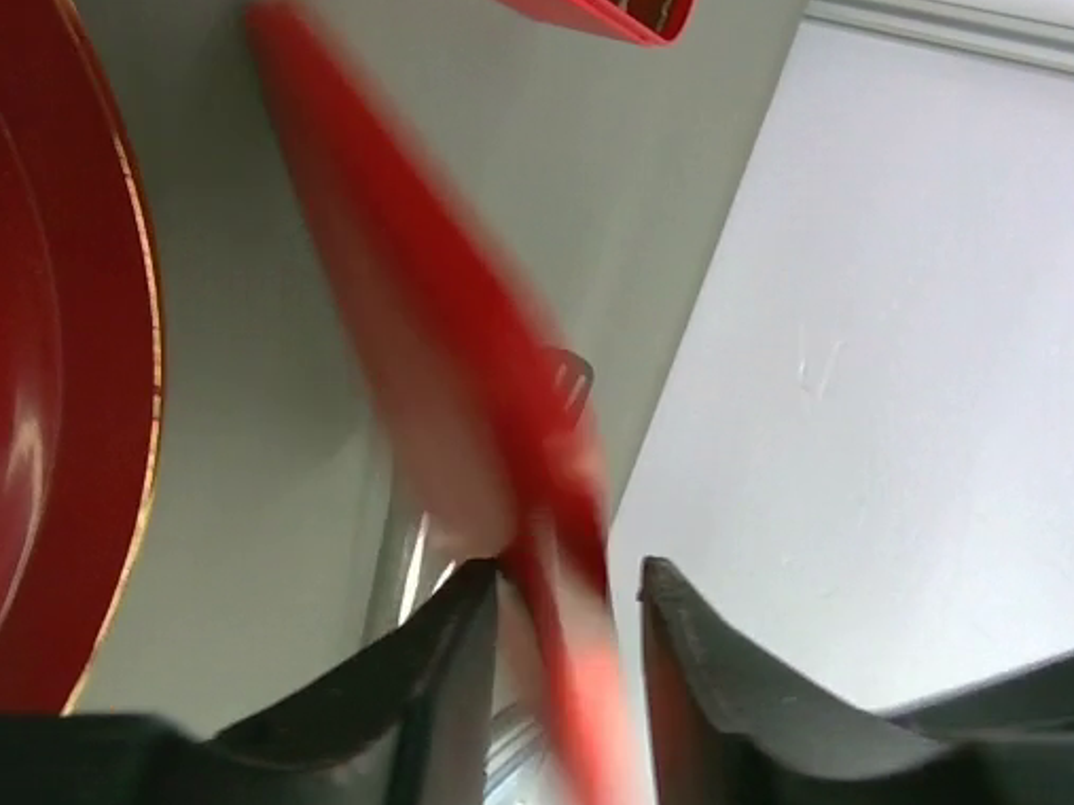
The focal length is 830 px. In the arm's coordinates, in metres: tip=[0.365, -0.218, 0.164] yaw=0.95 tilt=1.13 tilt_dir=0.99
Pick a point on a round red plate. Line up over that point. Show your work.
Round red plate: at (15, 325)
Spot straight below the gripper: (566, 576)
Gap right in the picture ≈ 0.004 m
Gap up in the picture ≈ 0.008 m
Picture right, in the arm's axes = (cos(yaw), sin(yaw)) = (cos(0.95), sin(0.95)) = (0.582, 0.813)
Picture up, in the arm's axes = (-sin(yaw), cos(yaw)) = (-0.813, 0.582)
Move = gap right · picture right + gap up · picture up = 0.004 · (0.582, 0.813) + 0.008 · (-0.813, 0.582) = (-0.004, 0.008) m
Target = tip + move = (0.365, -0.218) + (-0.004, 0.008) = (0.361, -0.210) m
Length of the move = √((-0.004)² + 0.008²) = 0.009 m
Lined up to begin with (within 0.02 m)? 0.009 < 0.02, so yes
